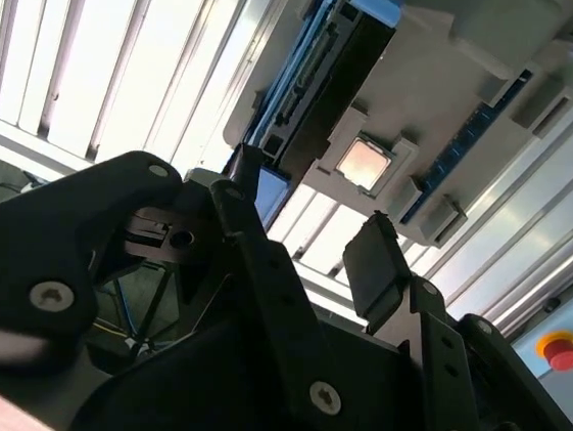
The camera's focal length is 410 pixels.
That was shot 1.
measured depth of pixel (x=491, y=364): 10.4cm.
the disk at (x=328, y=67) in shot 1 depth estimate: 14.9cm.
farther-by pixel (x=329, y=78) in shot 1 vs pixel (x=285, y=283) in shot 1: 6.6cm.
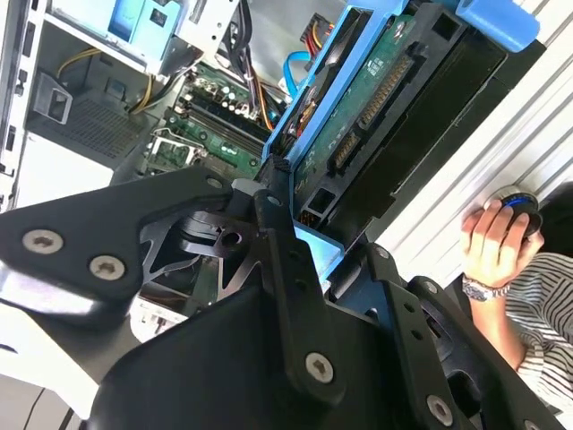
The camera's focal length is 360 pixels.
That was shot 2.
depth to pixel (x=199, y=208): 10.0cm.
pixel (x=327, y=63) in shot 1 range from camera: 14.8cm.
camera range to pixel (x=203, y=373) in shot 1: 6.6cm.
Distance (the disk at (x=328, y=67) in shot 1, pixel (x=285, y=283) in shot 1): 9.5cm.
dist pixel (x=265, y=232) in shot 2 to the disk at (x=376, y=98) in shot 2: 5.5cm.
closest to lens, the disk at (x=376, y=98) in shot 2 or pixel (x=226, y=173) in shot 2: The disk at (x=376, y=98) in shot 2.
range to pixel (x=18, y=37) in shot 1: 29.2cm.
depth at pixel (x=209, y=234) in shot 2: 11.0cm.
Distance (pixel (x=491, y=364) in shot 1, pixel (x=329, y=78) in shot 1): 10.7cm.
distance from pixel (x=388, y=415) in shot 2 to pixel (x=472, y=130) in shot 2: 29.0cm.
